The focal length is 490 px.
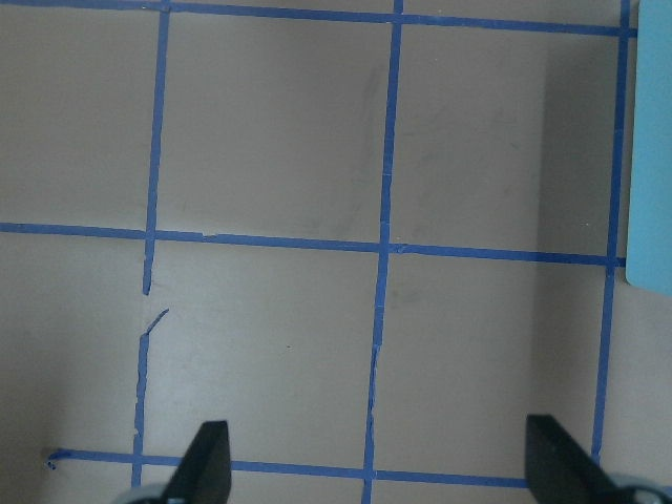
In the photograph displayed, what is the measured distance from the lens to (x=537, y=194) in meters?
0.51

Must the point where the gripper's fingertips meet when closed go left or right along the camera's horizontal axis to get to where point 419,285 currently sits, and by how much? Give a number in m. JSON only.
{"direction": "right", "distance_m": 0.071}

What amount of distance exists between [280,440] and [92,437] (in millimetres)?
202

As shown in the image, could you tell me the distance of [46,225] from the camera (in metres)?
0.51

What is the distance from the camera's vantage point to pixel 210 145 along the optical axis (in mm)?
511

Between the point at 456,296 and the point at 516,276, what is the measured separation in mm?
66

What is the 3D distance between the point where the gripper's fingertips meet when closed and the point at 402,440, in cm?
38.8

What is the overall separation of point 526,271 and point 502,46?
9.34 inches

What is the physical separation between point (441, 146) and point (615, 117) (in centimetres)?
18.6

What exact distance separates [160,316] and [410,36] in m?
0.40

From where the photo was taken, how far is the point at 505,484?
1.695 feet

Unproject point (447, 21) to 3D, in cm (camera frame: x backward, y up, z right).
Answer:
(-50.7, 23.8, 11.0)

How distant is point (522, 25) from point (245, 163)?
324mm

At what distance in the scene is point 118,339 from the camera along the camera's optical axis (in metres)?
0.52

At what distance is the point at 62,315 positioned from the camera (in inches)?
20.33

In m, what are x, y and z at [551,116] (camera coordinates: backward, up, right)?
(-0.509, 0.139, 0.220)

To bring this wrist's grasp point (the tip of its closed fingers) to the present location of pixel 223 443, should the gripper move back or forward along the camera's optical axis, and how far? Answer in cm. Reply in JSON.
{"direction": "back", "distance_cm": 2.4}

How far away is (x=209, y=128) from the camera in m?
0.51

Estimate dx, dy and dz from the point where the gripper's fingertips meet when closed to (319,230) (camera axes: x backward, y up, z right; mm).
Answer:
(-353, 79, -35)

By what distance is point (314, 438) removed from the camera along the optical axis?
0.52m

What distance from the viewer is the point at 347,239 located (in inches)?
20.18

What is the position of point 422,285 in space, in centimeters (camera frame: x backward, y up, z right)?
(-51.3, -3.8, 8.5)
